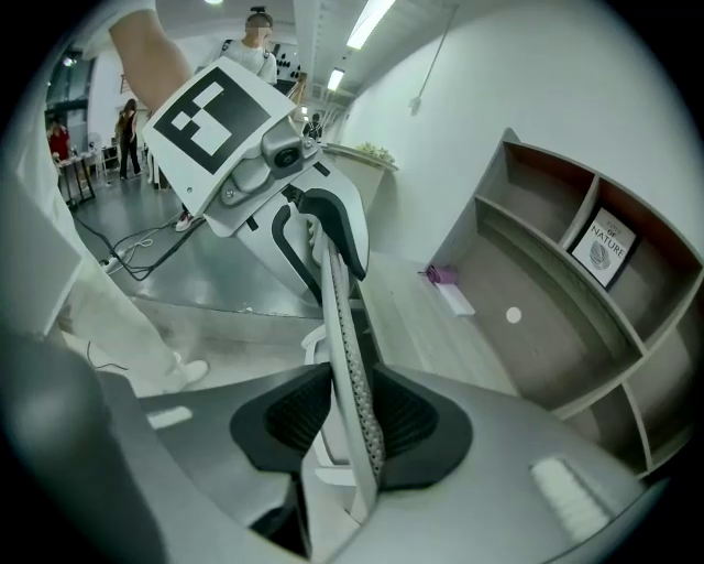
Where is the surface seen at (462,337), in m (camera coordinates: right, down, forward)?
(0.319, 0.160, 0.420)

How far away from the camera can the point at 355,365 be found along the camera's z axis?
10.2 centimetres

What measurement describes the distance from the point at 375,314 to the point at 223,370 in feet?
2.84

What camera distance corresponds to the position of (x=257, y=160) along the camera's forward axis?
0.285 ft

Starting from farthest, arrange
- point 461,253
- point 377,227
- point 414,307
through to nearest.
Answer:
point 377,227 → point 461,253 → point 414,307

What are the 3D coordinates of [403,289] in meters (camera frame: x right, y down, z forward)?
(0.155, 0.020, 0.499)

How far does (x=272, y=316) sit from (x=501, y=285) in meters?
0.97

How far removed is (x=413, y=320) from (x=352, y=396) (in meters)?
0.36

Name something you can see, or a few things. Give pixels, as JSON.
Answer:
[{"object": "backrest", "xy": [339, 314]}]

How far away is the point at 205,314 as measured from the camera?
680 millimetres

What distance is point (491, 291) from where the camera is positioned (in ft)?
1.57

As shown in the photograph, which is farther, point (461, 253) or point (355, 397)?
point (461, 253)

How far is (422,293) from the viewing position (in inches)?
20.36

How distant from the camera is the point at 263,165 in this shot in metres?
0.09

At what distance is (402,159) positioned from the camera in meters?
1.04

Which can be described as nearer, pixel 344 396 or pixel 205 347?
pixel 344 396

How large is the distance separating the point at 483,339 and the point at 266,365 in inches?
38.85

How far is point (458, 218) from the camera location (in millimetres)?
494
